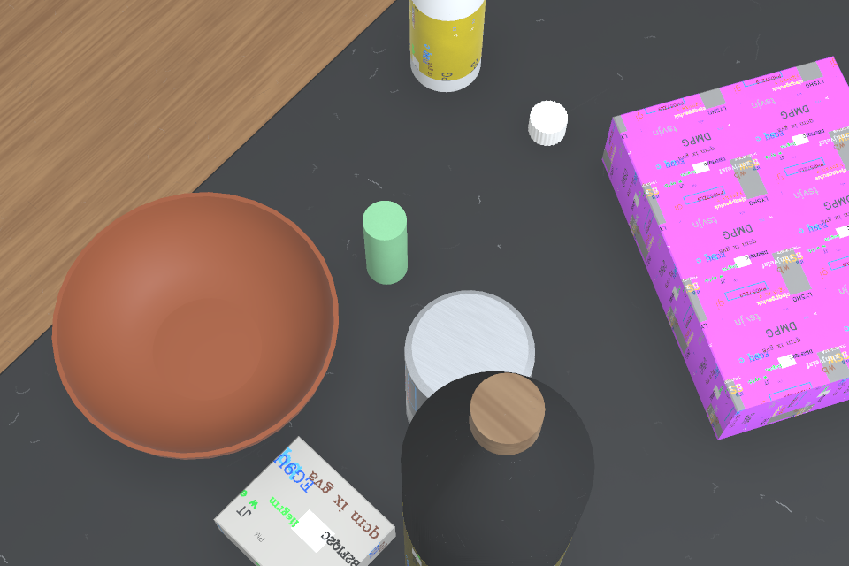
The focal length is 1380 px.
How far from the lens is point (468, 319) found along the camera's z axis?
2.580 feet

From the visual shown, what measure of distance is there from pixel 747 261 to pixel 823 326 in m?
0.061

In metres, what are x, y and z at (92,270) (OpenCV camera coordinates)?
(-0.210, -0.008, 0.875)

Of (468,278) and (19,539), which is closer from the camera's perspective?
(19,539)

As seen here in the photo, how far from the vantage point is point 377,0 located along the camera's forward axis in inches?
78.84

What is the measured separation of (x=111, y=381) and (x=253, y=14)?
1.209m

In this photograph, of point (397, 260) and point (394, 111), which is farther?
point (394, 111)

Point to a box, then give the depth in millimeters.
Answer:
[304,516], 825 millimeters

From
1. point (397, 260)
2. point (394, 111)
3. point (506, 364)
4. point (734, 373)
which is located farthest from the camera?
point (394, 111)

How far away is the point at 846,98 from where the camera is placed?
903mm

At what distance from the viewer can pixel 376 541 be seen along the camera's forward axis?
81.9cm

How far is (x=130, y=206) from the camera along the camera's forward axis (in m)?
1.869

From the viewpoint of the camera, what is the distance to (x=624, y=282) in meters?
0.916

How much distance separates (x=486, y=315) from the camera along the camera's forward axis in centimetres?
78.7

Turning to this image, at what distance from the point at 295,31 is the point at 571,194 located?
111.9 centimetres

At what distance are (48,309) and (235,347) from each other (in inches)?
38.91

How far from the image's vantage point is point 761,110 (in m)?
0.900

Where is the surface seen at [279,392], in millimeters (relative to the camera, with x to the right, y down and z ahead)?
(-92, 69, 872)
